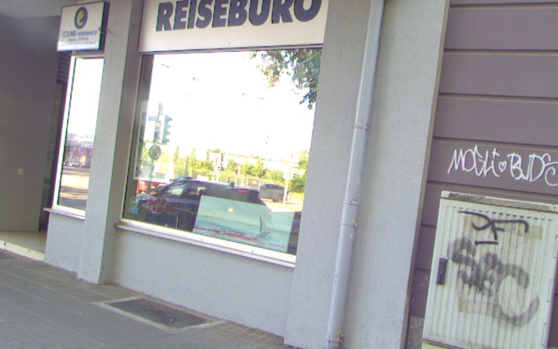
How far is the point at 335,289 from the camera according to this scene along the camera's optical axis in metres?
4.52

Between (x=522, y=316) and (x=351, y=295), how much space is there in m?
1.32

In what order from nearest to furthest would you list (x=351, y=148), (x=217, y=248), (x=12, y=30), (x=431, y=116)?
(x=431, y=116)
(x=351, y=148)
(x=217, y=248)
(x=12, y=30)

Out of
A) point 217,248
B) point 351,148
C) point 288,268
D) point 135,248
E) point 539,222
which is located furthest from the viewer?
point 135,248

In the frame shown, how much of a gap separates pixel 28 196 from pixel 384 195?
677cm

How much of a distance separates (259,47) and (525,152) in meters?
2.60

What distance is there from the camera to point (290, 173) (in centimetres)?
981

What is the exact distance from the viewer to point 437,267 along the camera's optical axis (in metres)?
3.91

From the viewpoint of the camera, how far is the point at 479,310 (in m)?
3.76

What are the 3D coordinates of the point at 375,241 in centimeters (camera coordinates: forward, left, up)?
(446, -73, -49)

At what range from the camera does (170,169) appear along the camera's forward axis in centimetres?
627

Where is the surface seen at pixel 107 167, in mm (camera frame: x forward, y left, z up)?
(6545, 1865, 70)

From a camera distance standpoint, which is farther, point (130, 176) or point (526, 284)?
point (130, 176)

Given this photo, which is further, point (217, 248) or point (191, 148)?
point (191, 148)

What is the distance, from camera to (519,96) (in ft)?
13.4

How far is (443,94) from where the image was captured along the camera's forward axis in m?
4.32

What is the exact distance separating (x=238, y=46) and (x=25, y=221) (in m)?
5.40

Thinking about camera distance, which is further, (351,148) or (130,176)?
(130,176)

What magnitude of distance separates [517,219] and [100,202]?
4.52m

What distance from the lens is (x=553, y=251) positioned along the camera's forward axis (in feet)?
11.8

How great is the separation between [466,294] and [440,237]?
0.47 metres

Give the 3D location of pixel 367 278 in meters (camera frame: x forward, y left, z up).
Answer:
(4.48, -0.68, -0.77)

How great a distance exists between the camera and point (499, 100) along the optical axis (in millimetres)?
4146
